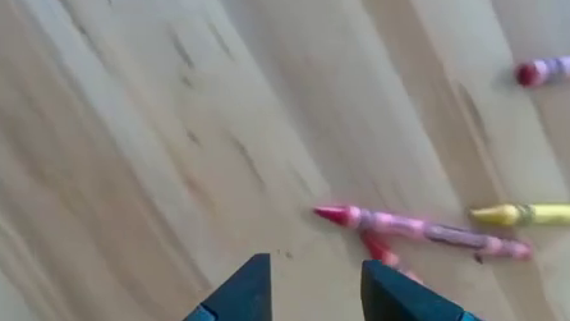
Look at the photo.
Measured horizontally, which is nearer the left border of the photo: the yellow crayon at (556, 214) or the red crayon at (375, 243)?
the red crayon
A point further along the ray from the red crayon at (375, 243) past the yellow crayon at (556, 214) lies on which side of the yellow crayon at (556, 214), right or left?
right
